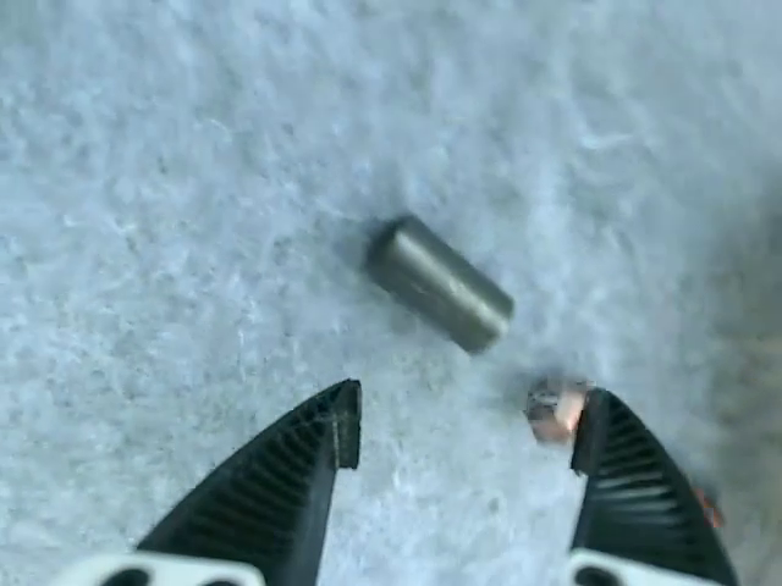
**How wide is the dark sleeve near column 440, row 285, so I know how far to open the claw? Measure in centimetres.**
That'd be about 1.7 centimetres.

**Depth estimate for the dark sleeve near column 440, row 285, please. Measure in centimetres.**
The dark sleeve near column 440, row 285 sits about 12.7 centimetres away.

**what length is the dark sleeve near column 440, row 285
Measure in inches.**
Best guess, 1.6 inches.

